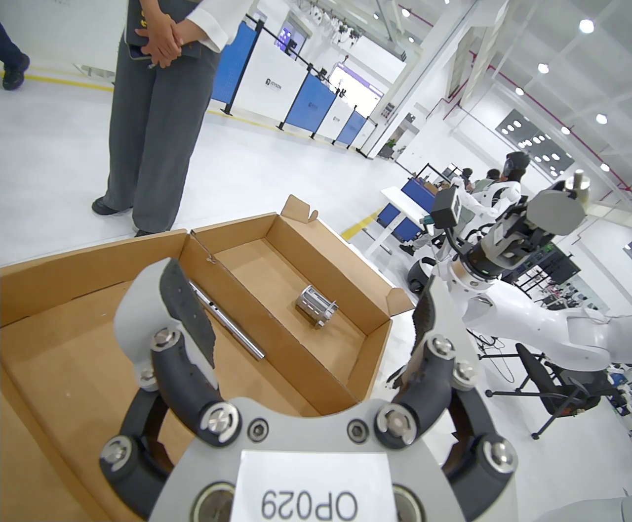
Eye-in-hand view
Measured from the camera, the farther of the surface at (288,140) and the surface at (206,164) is the surface at (288,140).
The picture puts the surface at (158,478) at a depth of 0.2 ft.
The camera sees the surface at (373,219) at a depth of 11.6 ft.
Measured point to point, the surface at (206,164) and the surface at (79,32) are 4.6 ft apart.
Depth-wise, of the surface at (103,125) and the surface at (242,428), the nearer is the surface at (242,428).
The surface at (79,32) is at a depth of 5.2 ft.
